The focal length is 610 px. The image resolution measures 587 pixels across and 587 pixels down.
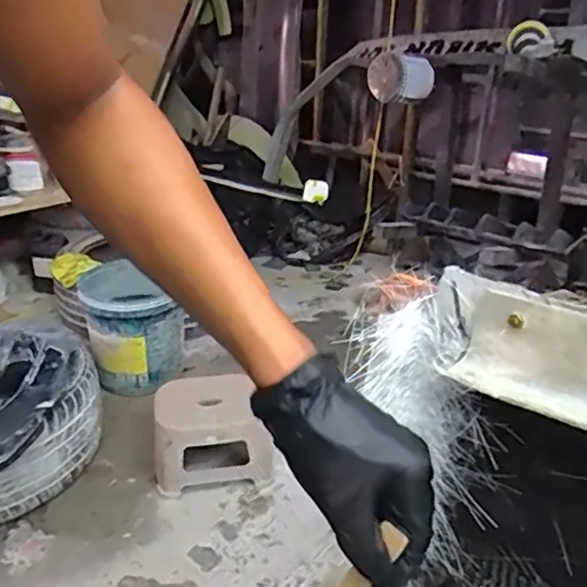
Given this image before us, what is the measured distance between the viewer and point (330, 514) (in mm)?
342

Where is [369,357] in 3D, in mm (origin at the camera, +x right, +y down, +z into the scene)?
(55, 47, 444)

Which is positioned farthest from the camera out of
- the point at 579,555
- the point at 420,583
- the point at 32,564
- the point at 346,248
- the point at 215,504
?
the point at 346,248

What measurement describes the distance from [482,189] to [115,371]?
1.688 meters

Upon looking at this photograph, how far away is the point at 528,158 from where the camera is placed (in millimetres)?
2408

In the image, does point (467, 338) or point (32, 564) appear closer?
point (467, 338)

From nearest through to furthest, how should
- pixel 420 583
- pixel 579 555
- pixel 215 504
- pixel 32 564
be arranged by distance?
1. pixel 579 555
2. pixel 420 583
3. pixel 32 564
4. pixel 215 504

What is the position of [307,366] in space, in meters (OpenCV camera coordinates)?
(0.008, 0.042, 0.350)

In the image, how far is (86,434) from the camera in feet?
4.479

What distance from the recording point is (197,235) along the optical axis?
0.382m

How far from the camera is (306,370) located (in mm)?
349

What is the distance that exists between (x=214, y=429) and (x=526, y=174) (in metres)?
1.719

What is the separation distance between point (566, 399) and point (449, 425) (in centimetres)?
9.8

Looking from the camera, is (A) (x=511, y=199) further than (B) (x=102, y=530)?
Yes

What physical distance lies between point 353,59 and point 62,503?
199.5 centimetres

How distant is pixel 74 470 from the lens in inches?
53.04

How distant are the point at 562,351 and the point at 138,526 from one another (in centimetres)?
110.7

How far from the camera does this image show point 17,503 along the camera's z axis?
4.108ft

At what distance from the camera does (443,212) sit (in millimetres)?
2336

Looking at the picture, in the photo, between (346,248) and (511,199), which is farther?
(346,248)

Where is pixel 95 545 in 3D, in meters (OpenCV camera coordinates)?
(-0.402, 0.512, 1.218)

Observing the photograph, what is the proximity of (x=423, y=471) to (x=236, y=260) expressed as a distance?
168 millimetres

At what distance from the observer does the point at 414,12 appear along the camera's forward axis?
2.538m
